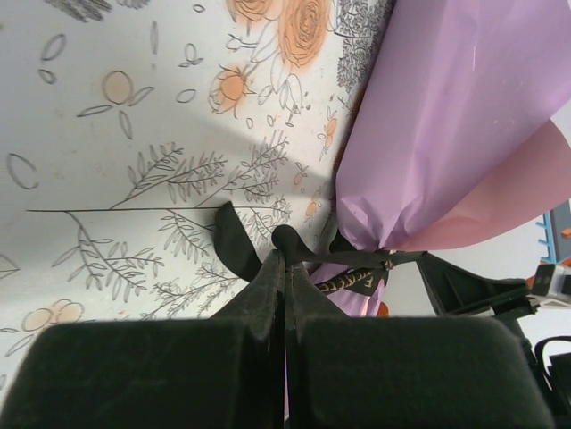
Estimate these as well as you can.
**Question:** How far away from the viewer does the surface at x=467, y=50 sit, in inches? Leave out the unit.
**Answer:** 7.6

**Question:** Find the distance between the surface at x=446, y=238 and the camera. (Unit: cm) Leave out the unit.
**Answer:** 25.3

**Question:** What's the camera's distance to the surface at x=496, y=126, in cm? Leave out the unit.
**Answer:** 20.9

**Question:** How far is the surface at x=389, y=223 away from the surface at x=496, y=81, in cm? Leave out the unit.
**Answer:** 11.4

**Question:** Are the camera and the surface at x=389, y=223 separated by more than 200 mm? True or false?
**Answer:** true

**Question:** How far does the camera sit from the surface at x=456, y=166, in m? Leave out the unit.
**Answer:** 0.231

